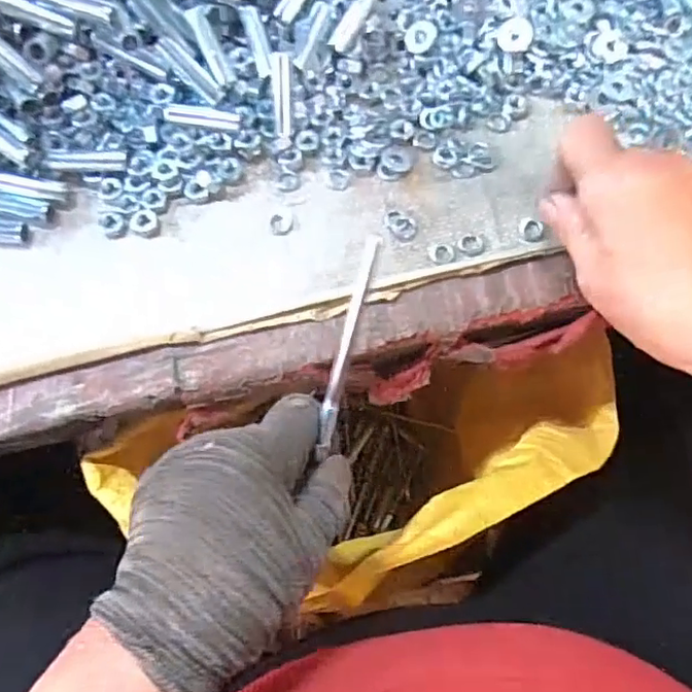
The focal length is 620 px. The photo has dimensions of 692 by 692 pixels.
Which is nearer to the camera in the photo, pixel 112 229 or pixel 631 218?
pixel 631 218

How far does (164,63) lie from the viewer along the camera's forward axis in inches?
13.51

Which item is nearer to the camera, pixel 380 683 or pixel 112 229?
pixel 380 683

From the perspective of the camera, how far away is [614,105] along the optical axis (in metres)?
0.36

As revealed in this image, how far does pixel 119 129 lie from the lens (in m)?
0.35

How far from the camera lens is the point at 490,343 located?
1.130 feet

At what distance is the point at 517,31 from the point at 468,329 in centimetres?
17.8

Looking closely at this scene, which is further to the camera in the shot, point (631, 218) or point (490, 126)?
point (490, 126)

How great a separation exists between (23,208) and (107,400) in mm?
120

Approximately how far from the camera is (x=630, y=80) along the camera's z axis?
0.36 m

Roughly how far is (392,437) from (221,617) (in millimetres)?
451

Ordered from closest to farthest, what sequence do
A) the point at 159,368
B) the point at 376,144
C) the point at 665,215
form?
the point at 665,215, the point at 159,368, the point at 376,144

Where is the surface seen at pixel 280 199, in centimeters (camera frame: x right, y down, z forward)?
(-3.7, -8.3, 35.2)

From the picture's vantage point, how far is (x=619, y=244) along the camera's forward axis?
10.36 inches

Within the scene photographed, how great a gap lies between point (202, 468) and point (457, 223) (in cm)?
19.4

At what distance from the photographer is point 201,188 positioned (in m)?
0.35

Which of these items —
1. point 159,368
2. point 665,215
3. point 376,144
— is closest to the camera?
point 665,215

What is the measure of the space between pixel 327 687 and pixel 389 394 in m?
0.15

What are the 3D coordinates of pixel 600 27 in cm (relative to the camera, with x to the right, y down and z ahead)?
(15.1, -18.9, 36.8)

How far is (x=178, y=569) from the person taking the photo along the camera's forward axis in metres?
0.23

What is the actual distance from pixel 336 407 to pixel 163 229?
15.0cm

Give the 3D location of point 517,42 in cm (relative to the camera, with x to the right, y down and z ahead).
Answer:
(9.9, -17.6, 36.1)

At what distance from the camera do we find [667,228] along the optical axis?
252 millimetres
